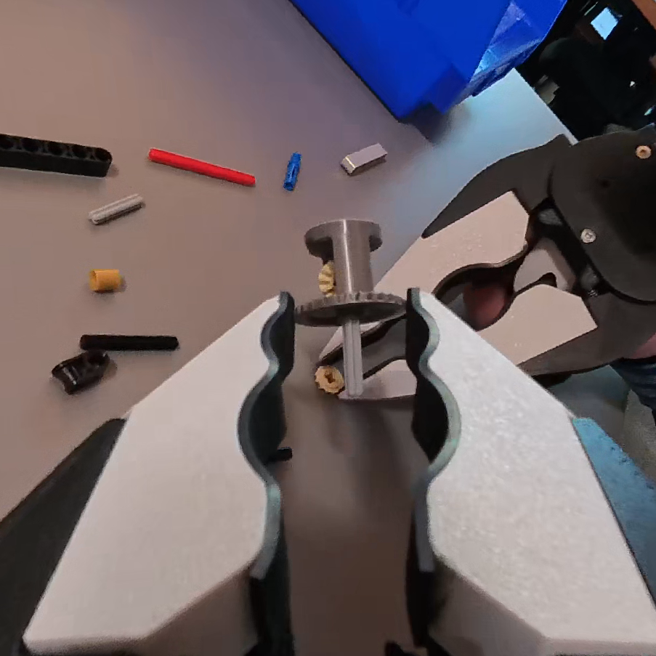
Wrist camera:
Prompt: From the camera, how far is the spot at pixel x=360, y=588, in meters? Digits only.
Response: 0.198

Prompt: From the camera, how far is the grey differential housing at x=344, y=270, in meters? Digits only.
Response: 0.143

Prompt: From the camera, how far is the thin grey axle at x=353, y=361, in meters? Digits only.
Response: 0.148

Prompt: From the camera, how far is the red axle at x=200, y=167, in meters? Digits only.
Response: 0.255

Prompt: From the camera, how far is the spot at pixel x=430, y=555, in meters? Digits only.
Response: 0.070

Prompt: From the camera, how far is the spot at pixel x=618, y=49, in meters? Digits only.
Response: 2.045

